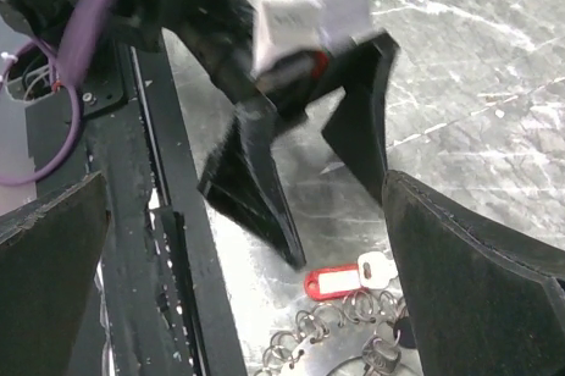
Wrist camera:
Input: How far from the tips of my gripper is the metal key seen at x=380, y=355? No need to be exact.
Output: I estimate 24 cm.
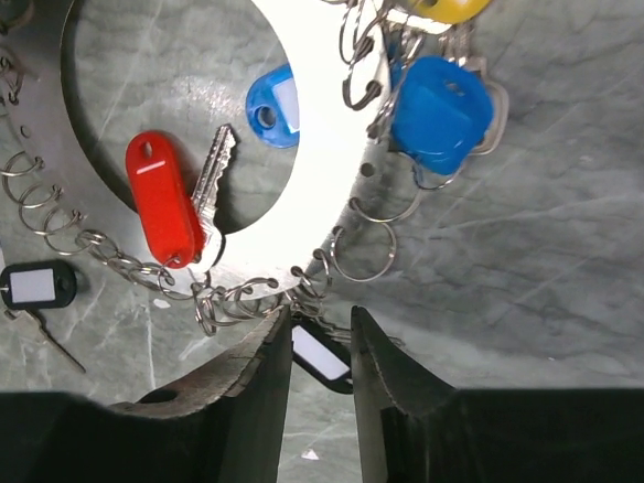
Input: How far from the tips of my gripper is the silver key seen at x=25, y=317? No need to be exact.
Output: I estimate 17 cm.
